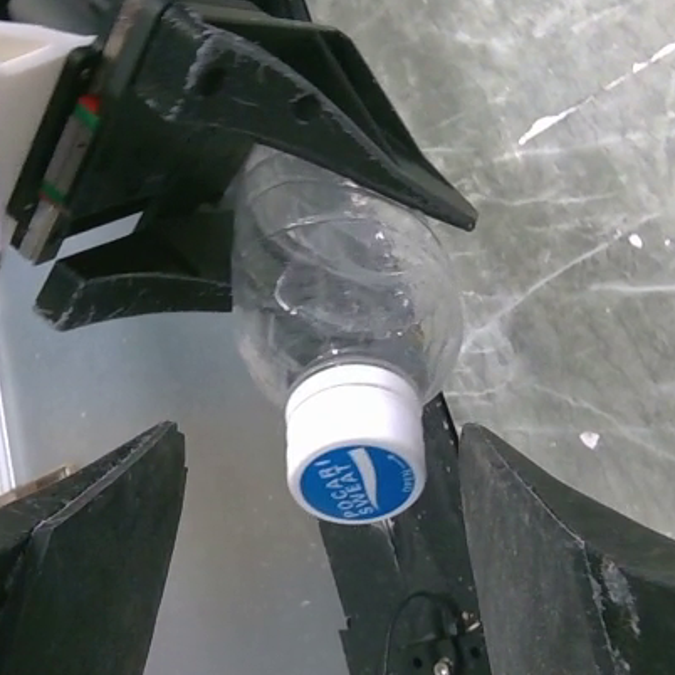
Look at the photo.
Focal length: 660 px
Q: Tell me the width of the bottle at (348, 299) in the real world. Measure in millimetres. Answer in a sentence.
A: Side to side, the width of the bottle at (348, 299) is about 59 mm.
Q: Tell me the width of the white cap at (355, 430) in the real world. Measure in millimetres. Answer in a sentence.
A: Side to side, the width of the white cap at (355, 430) is about 28 mm.
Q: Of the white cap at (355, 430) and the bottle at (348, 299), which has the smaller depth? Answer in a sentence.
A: Out of the white cap at (355, 430) and the bottle at (348, 299), closest to the camera is the white cap.
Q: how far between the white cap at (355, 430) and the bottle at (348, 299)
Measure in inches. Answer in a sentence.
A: The real-world distance between the white cap at (355, 430) and the bottle at (348, 299) is approximately 1.5 in.
